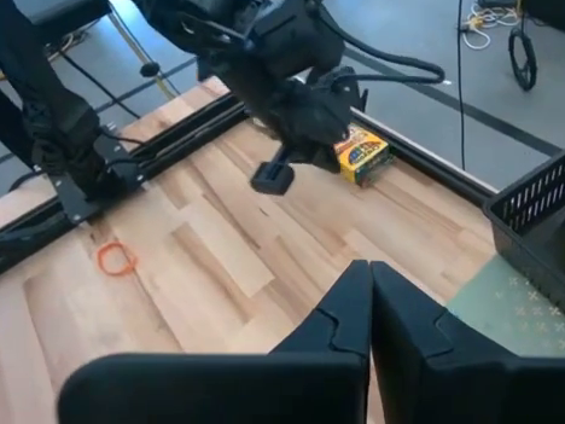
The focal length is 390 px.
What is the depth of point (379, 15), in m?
2.681
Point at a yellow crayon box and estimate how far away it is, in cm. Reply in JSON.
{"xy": [362, 152], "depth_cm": 57.2}
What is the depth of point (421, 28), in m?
2.470
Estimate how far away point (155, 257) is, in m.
0.547
